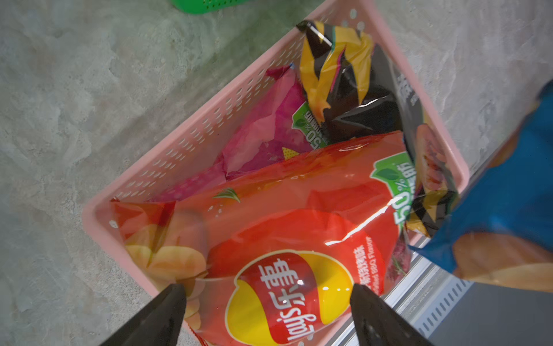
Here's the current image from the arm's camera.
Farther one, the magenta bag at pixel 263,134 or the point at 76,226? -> the point at 76,226
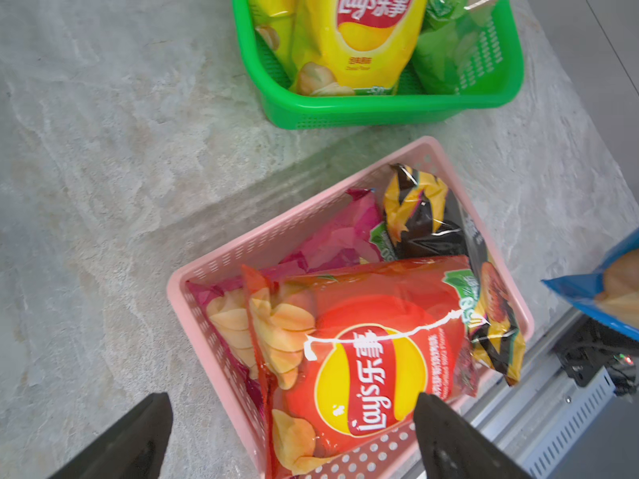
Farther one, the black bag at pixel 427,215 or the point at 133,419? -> the black bag at pixel 427,215
